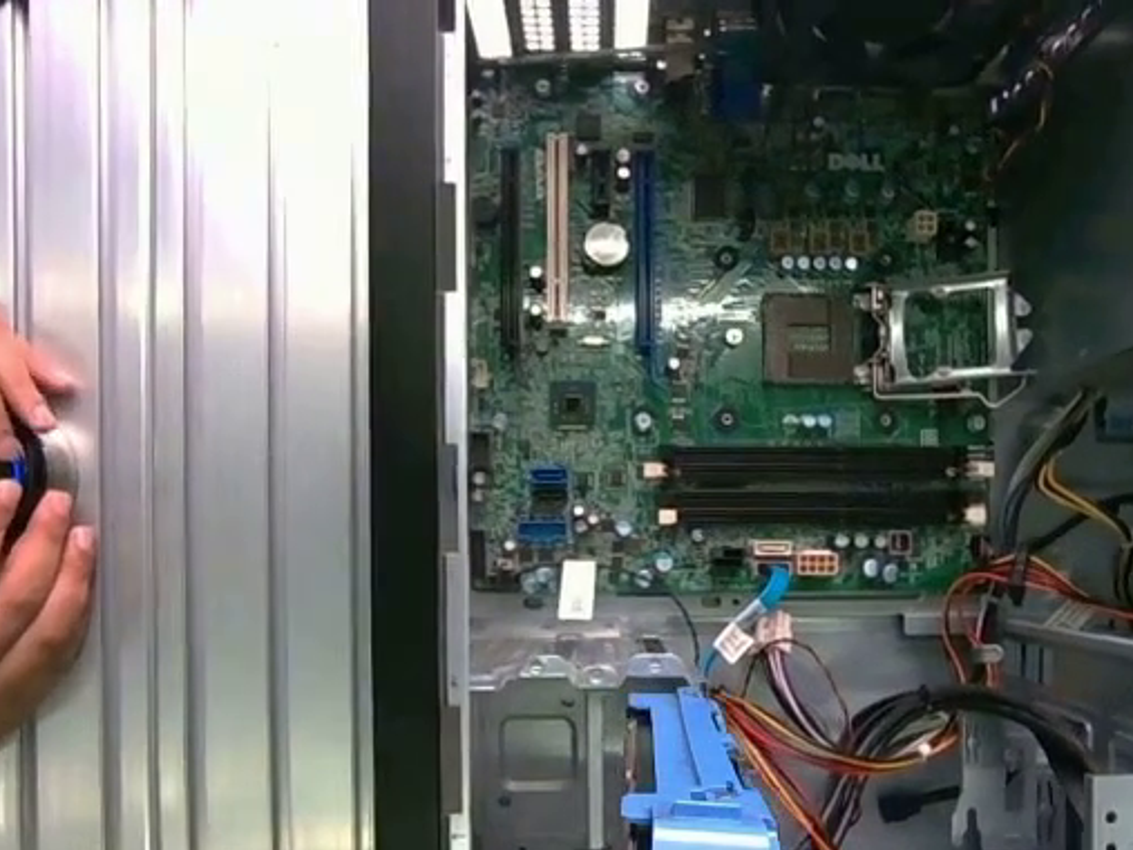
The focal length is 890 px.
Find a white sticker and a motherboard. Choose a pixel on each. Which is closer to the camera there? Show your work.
White sticker: pixel (579, 571), depth ≈ 35.4 cm
Motherboard: pixel (693, 247), depth ≈ 41.0 cm
Compare the depths: 35.4 < 41.0
Answer: white sticker
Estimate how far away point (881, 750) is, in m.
0.381
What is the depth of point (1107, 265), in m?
0.333
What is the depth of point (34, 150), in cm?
41.0
